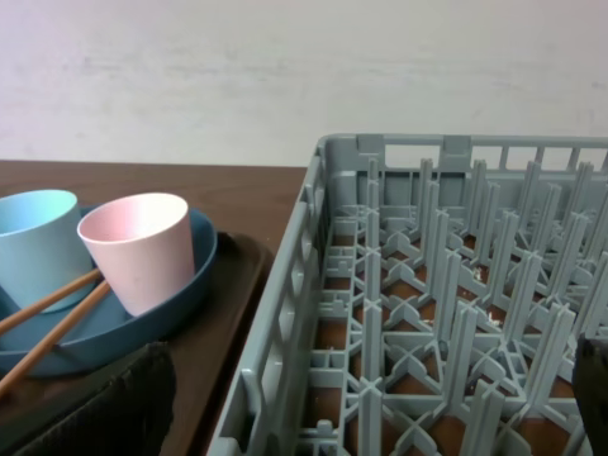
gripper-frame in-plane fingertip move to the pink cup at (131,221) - left by 0.190 meters; down by 0.062 meters
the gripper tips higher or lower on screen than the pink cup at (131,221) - lower
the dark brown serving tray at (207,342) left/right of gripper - left
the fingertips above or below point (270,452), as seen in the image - above
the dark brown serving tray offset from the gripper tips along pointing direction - 0.175 meters
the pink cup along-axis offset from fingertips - 0.229 meters
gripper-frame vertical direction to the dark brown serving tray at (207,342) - down
